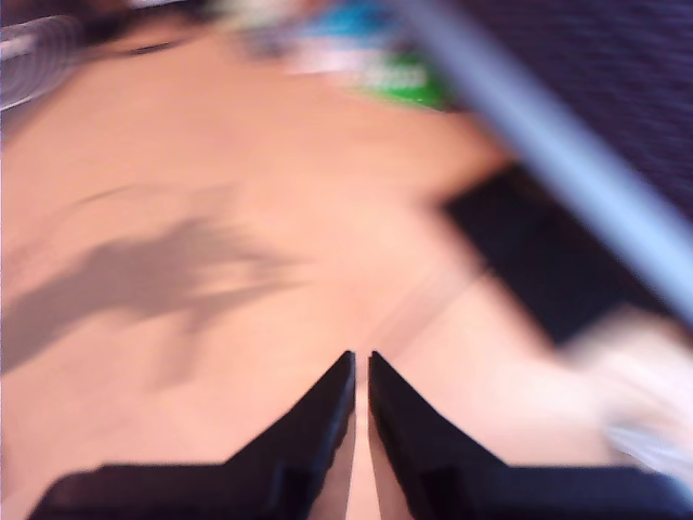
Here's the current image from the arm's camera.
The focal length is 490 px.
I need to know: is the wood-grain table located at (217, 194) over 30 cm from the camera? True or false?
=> True
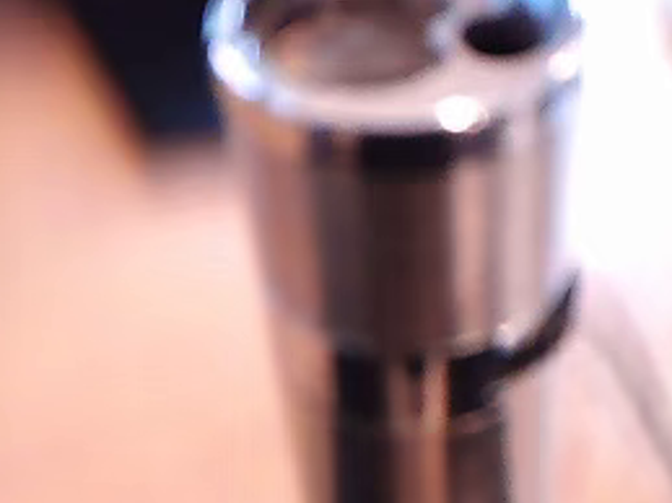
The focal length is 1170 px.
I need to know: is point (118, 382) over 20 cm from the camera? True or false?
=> True
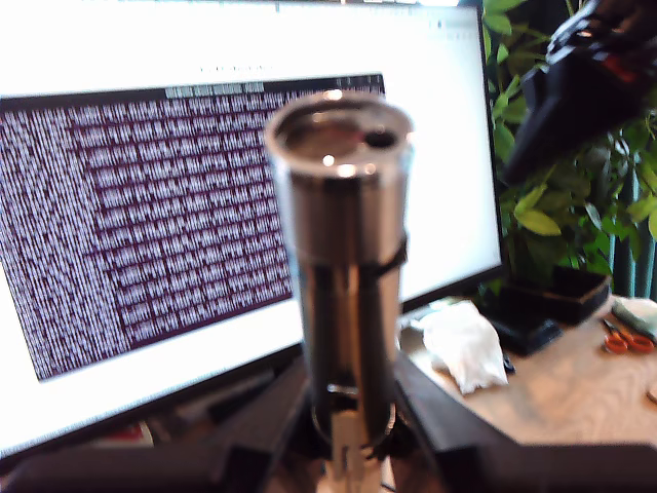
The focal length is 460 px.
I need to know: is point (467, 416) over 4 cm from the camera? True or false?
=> True
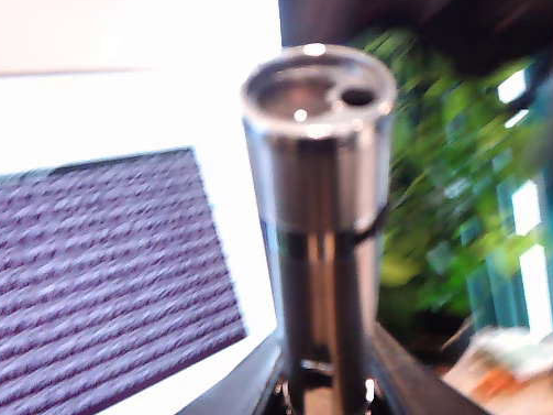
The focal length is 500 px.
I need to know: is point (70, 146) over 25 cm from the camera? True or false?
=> True
